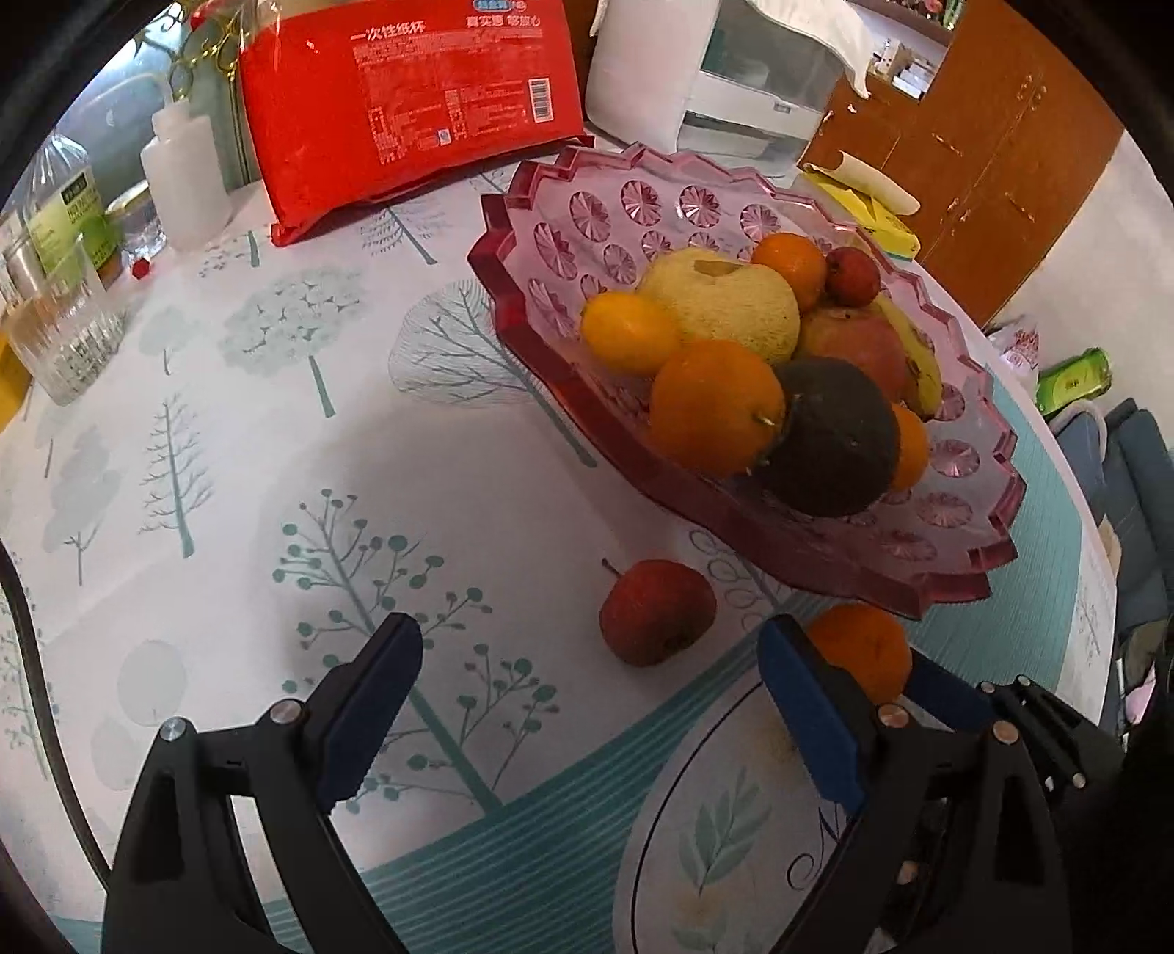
Panning a tight window horizontally from the banana at (923, 395) toward the small red fruit at (662, 604): is that a pan to the left or right?
Left
If someone pokes the right side of the small red fruit at (662, 604) from the camera's perspective, does it slide farther or closer with respect to the banana at (923, 395)?
Farther
In a NumPy image array indexed as img[row, col] with row 0 at the top, is the row index of the banana at (923, 395) larger than that of the small red fruit at (662, 604)?
No
Where, left or right, would the yellow box at (890, 233) be in a left-right mirrored copy of the picture?
Left
